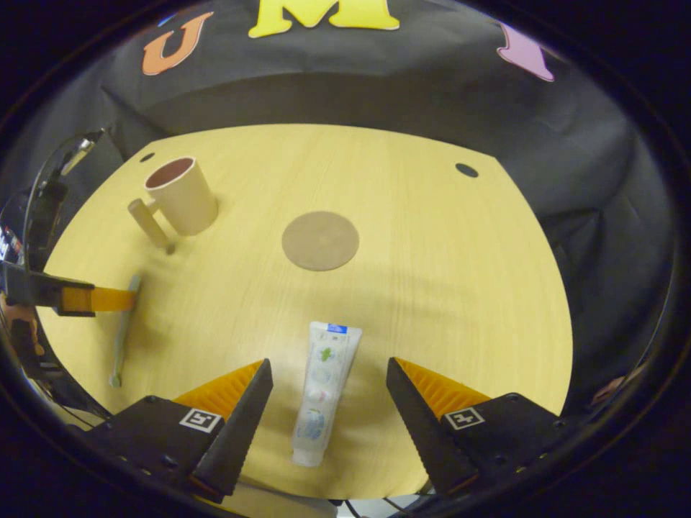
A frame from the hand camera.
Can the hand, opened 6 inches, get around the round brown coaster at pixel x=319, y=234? Yes.
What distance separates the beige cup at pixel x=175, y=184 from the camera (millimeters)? 192 millimeters.
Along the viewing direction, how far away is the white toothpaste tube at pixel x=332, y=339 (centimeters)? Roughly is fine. 18 centimeters.
